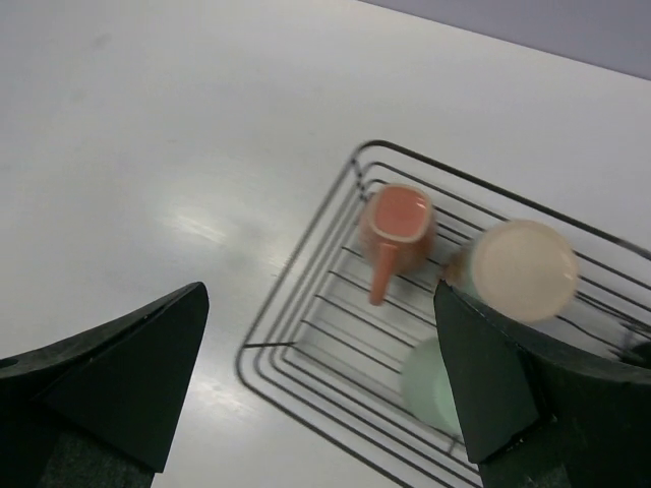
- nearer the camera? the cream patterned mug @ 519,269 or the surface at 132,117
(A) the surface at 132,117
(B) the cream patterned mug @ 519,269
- B
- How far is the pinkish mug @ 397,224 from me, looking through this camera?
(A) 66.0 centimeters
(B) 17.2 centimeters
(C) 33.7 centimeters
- C
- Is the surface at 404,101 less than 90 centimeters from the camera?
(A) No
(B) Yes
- B
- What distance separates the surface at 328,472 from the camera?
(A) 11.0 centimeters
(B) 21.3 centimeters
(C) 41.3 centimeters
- C
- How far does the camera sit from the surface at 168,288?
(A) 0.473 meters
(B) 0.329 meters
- A
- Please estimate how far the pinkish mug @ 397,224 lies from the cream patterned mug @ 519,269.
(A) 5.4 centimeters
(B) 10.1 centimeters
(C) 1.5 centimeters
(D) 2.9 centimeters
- B
